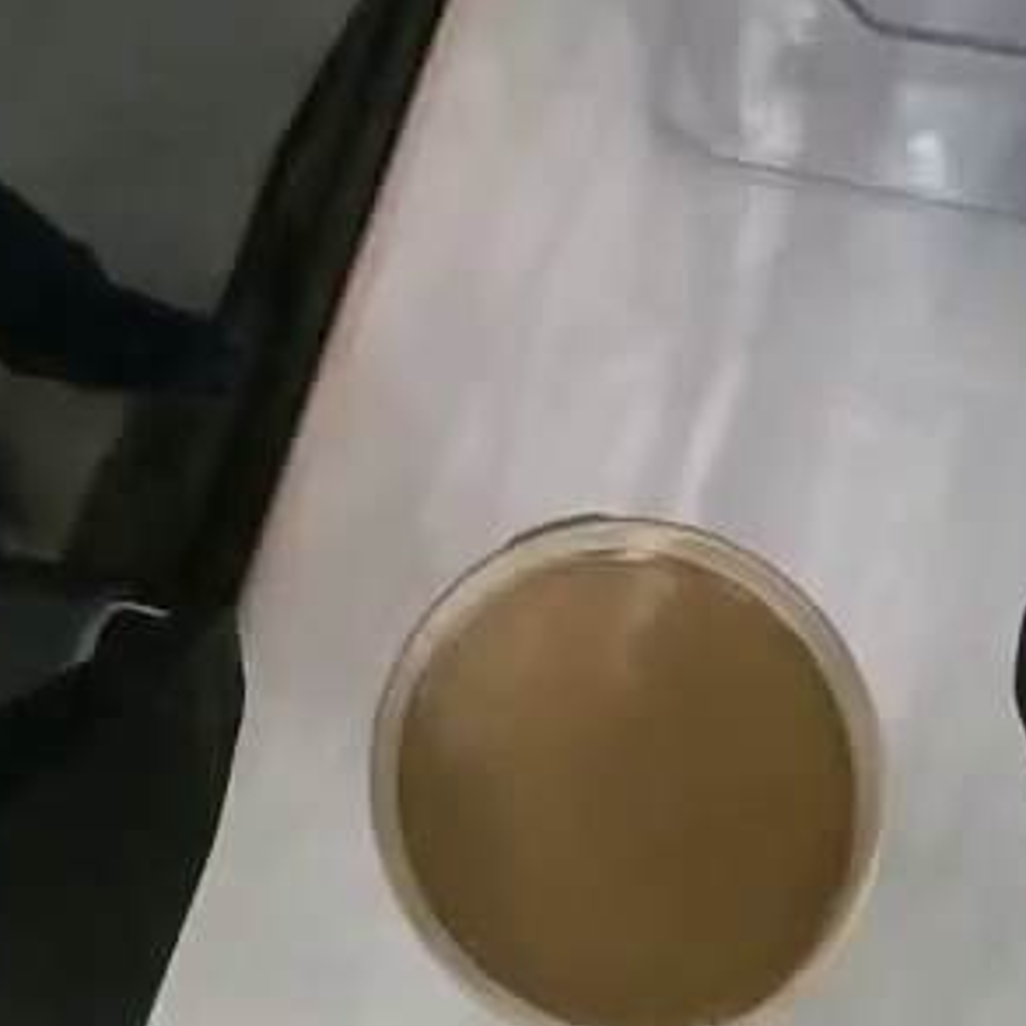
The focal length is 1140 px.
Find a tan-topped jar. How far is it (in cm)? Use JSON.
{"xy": [618, 775], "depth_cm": 12.7}
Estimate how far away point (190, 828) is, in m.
0.094
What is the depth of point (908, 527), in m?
0.234
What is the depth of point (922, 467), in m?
0.236
